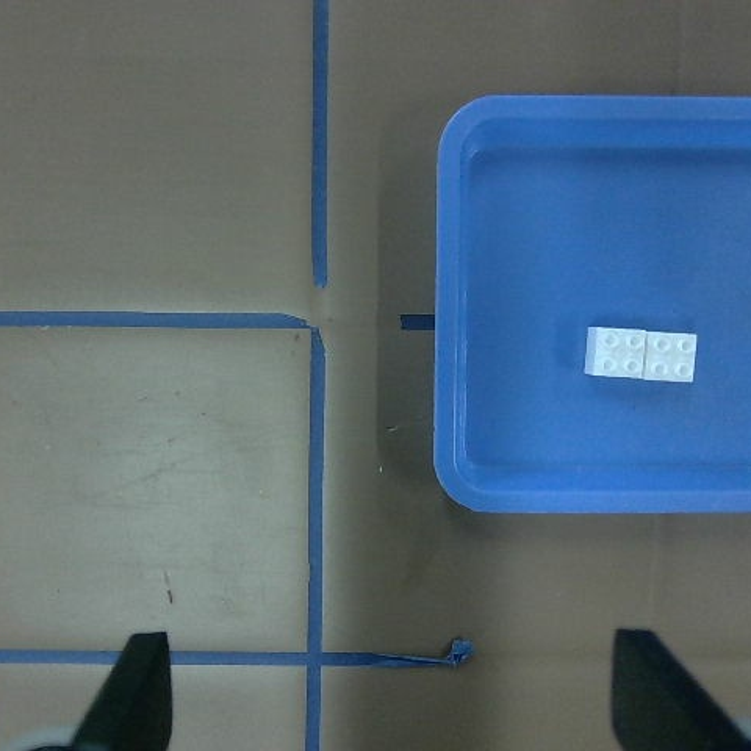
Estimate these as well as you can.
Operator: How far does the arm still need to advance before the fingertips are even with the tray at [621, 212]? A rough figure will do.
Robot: About 14 inches
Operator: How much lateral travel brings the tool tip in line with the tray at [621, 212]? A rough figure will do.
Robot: 7 inches to the right
